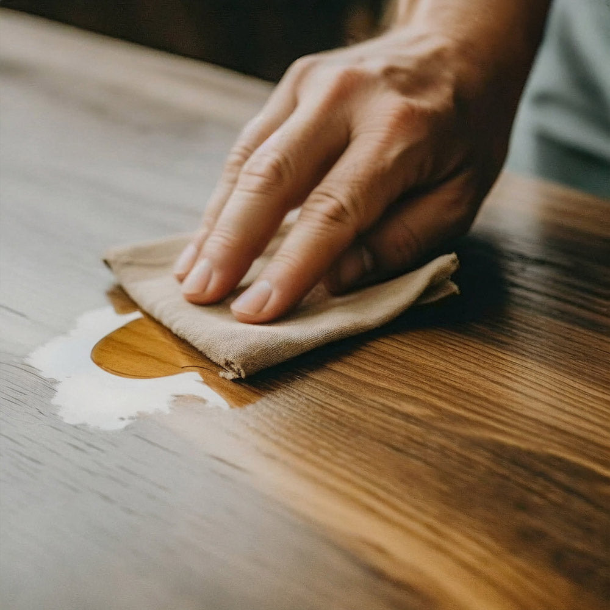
Check whether the distance from the camera to the folded cloth at (277, 334) is below 30 inches.
Answer:
yes
Check whether the distance from the camera to pixel (412, 482) is below 20 inches.
Answer:
yes
Guess how far pixel (348, 414) is from the lens. In inches, please. Leave out the unit.
Answer:
11.6
What's the camera's distance to pixel (75, 497), in inches? Leave out the unit.
Answer:
10.2
Depth estimate for pixel (163, 303), please. In inches, please. Leave out the unit.
Answer:
13.2
Estimate the true distance between the folded cloth at (277, 334) and pixel (163, 303). In inches, please. Leave out the unit.
Answer:
2.0
